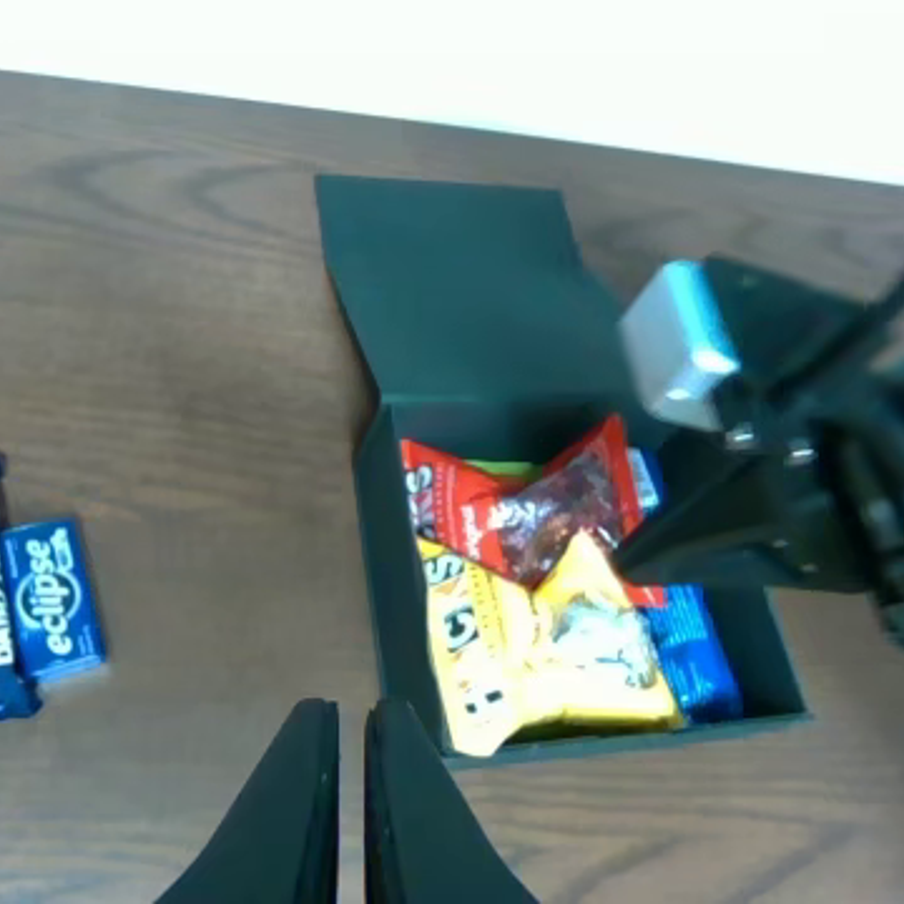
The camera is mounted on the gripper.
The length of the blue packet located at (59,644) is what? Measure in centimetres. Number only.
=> 7.9
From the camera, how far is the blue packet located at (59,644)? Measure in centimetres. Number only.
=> 40.1
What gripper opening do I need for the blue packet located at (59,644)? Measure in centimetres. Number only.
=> 3.6
